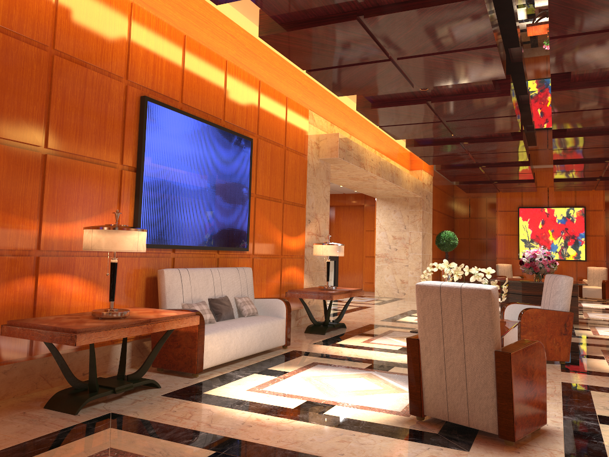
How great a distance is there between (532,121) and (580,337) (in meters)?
5.40

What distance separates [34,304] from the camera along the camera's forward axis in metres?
4.03

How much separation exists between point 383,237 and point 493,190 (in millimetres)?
4413

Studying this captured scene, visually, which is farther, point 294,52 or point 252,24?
point 252,24

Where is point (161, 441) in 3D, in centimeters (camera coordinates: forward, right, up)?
(310, -84, -138)

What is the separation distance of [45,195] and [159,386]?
1.77 metres

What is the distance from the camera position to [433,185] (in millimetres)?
17304

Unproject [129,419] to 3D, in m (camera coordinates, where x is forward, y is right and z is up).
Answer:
(3.47, -1.15, -1.40)

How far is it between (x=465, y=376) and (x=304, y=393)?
4.68 feet

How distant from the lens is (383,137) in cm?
1231

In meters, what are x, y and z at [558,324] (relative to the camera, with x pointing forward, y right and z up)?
(5.75, 2.77, -1.28)

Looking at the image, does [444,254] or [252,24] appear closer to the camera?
[252,24]

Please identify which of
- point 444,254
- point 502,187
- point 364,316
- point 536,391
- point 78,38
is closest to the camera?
point 536,391

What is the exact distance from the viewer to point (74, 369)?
4393 mm

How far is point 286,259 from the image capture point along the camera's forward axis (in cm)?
776

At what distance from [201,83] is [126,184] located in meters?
1.66

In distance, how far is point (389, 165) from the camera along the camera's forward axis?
11.5 m

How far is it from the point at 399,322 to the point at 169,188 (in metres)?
5.20

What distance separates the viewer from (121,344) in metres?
4.86

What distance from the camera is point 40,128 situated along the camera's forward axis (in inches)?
160

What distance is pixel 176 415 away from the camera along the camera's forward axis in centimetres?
359

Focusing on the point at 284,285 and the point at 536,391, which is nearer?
the point at 536,391

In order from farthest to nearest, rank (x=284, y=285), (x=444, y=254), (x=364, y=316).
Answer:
(x=444, y=254) → (x=364, y=316) → (x=284, y=285)
